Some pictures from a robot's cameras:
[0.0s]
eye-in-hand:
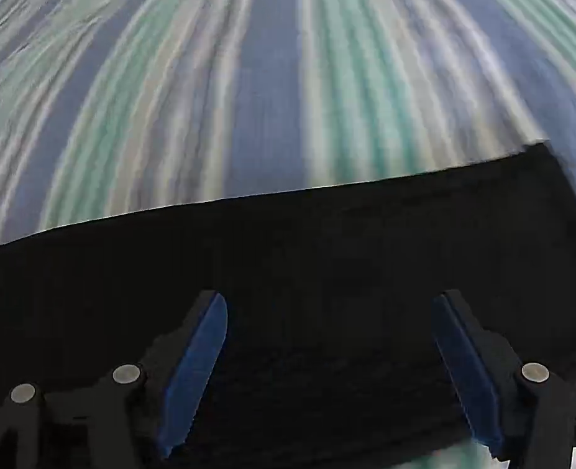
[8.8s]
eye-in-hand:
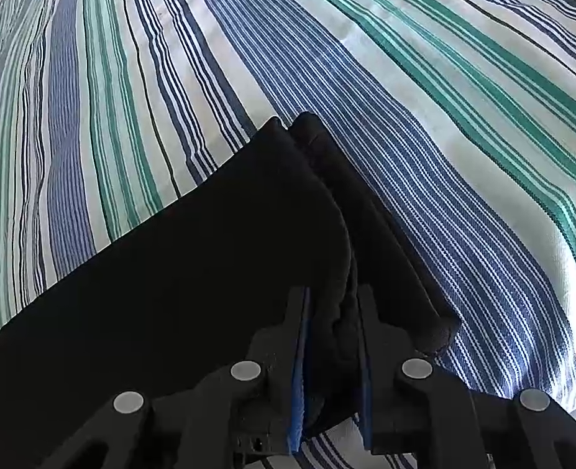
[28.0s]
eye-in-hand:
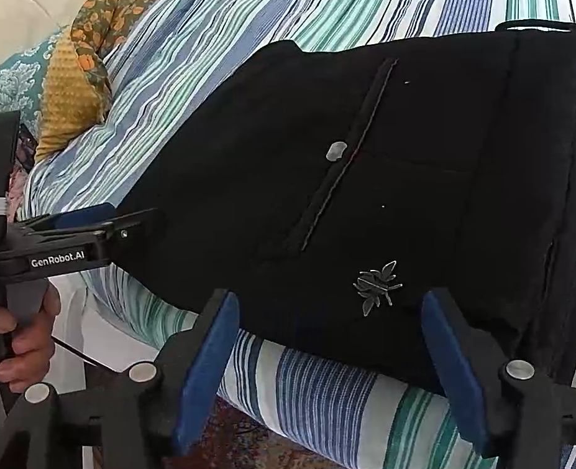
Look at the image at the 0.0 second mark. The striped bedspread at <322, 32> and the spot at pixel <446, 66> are 4.4 inches apart.
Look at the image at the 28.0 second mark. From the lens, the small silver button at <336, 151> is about 7.9 inches away.
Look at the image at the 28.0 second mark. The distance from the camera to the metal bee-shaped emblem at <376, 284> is 6.0 inches.
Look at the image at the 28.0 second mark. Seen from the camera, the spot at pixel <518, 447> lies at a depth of 2.0 inches.
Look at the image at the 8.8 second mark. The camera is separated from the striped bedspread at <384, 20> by 7.5 inches.
